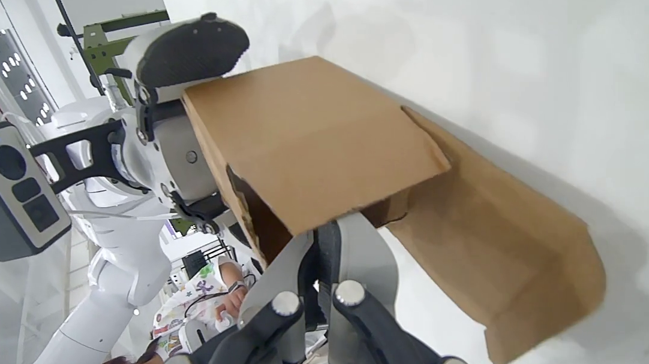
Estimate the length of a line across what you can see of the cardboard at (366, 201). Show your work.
Actual size: about 19.2 cm
Endpoints: (184, 93), (572, 324)
Size in pixels = sqrt((572 - 184)^2 + (324 - 93)^2) = 452 px
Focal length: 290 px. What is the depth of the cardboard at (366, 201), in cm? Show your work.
Depth = focal length * actual size / size in pixels = 290 * 19.2 / 452 = 12.3 cm
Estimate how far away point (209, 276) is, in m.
0.960
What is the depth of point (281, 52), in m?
0.209
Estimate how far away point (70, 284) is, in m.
5.010
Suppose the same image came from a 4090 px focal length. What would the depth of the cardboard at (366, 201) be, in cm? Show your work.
Depth = focal length * actual size / size in pixels = 4090 * 19.2 / 452 = 173.7 cm
